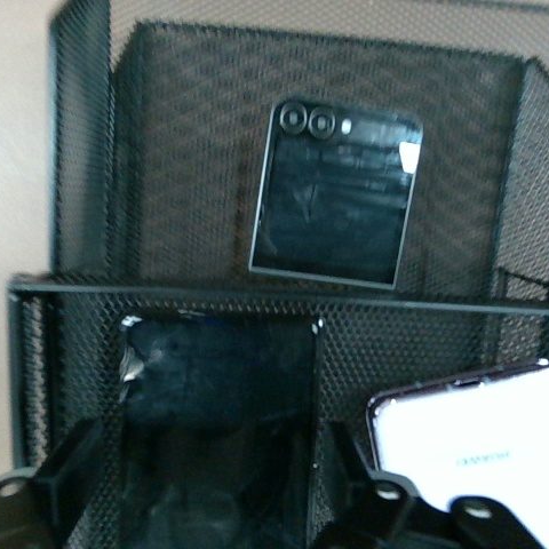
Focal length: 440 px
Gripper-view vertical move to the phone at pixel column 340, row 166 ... up
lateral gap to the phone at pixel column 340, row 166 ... right 0.06 metres
